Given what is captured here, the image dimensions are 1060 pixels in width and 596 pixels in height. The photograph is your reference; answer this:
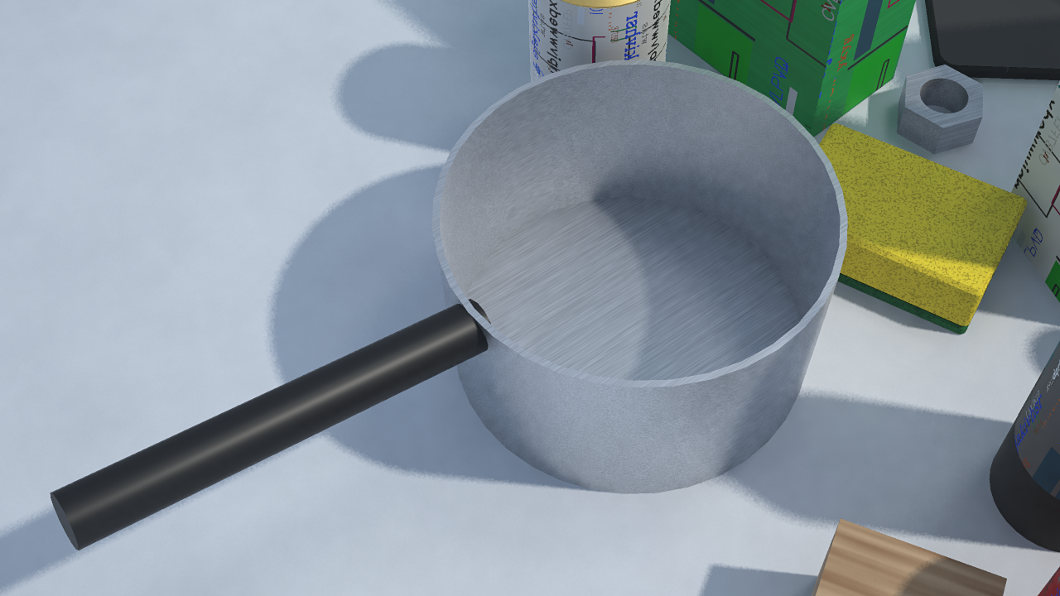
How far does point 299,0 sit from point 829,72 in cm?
30.2

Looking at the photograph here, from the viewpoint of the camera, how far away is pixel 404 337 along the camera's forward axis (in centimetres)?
51.3

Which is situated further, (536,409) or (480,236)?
(480,236)

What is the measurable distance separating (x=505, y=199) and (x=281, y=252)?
4.59 inches

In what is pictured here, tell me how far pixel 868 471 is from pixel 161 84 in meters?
0.421

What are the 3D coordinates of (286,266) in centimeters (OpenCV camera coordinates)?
(-11.9, -1.6, 65.7)

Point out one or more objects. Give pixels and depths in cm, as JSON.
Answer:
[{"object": "pot", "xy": [583, 275], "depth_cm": 64.6}]

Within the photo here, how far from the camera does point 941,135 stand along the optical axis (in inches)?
26.64

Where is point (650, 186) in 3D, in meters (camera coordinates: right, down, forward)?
(0.059, -0.055, 0.664)

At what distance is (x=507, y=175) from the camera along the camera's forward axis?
2.049ft

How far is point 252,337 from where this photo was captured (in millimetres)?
634

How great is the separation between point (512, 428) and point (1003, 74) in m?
0.341

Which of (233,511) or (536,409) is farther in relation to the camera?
(233,511)

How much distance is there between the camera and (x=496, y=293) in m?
0.641

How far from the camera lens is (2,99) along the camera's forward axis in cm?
72.4

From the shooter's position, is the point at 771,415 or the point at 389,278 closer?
the point at 771,415

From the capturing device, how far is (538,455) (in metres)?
0.579

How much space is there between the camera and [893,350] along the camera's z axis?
2.042 ft
